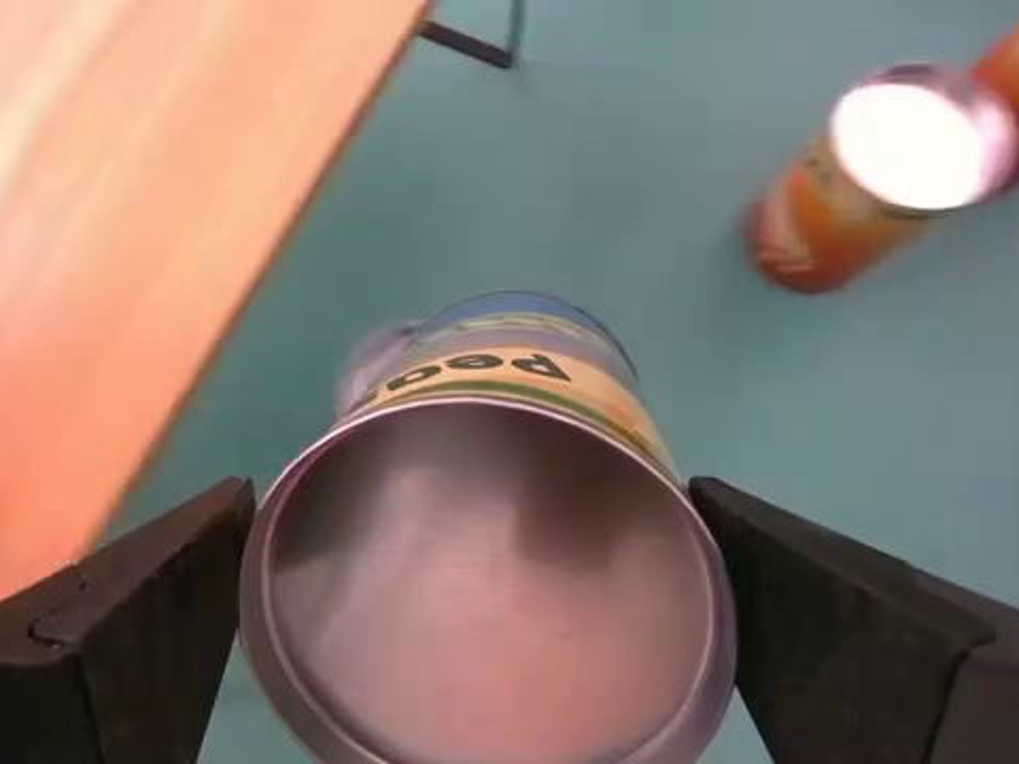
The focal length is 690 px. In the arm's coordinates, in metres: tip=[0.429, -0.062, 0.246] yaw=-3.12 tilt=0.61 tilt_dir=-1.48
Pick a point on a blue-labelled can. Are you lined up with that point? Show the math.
Blue-labelled can: pixel (491, 540)
Where the gripper would land if it went straight down: (471, 508)
Gap right in the picture ≈ 0.003 m
Gap up in the picture ≈ -0.005 m
Picture right, in the arm's axes = (cos(yaw), sin(yaw)) = (cos(-3.12), sin(-3.12)) = (-1.000, -0.022)
Picture up, in the arm's axes = (-sin(yaw), cos(yaw)) = (0.022, -1.000)
Move = gap right · picture right + gap up · picture up = 0.003 · (-1.000, -0.022) + (-0.005) · (0.022, -1.000) = (-0.003, 0.005) m
Target = tip + move = (0.429, -0.062) + (-0.003, 0.005) = (0.426, -0.057) m
Distance to move = √((-0.003)² + 0.005²) = 0.006 m
Lined up (within 0.02 m)? 0.006 < 0.02, so yes
